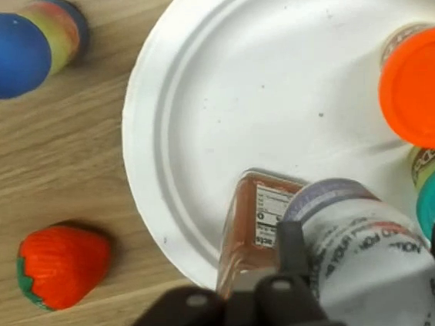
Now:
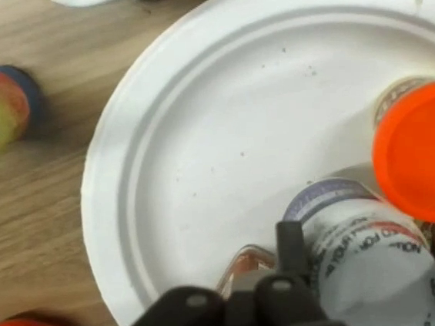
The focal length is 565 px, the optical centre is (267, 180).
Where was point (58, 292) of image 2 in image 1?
[95, 204]
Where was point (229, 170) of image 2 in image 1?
[251, 101]
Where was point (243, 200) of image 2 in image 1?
[262, 128]
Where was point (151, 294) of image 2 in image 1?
[179, 208]
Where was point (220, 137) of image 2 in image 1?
[244, 71]
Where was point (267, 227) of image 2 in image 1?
[281, 153]
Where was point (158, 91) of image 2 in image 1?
[194, 26]
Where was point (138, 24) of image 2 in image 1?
out of view
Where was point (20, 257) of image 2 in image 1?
[63, 171]
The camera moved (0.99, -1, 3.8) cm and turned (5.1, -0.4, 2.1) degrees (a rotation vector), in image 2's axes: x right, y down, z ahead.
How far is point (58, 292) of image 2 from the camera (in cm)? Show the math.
In image 1: (95, 204)
Lens distortion: small
Corrected for the turn = (95, 204) rotated by (-5.1, 0.4, -2.1) degrees = (100, 261)
Parallax in x = 100 - 58 = 42 px
Pixels from centre = 100 - 267 = -167 px
Depth = (focal length × move right - pixels from centre × move ahead) / parallax = (565 × 0.99 - (-167) × 3.8) / 42 = (559.35 - (-634.6)) / 42 = 1193.95 / 42 = 28.4 cm
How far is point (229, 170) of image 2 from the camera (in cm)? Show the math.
In image 1: (251, 101)
Lens distortion: small
Corrected for the turn = (251, 101) rotated by (-5.1, 0.4, -2.1) degrees = (253, 152)
Parallax in x = 253 - 229 = 24 px
Pixels from centre = 253 - 267 = -14 px
Depth = (focal length × move right - pixels from centre × move ahead) / parallax = (565 × 0.99 - (-14) × 3.8) / 24 = (559.35 - (-53.2)) / 24 = 612.55 / 24 = 25.5 cm
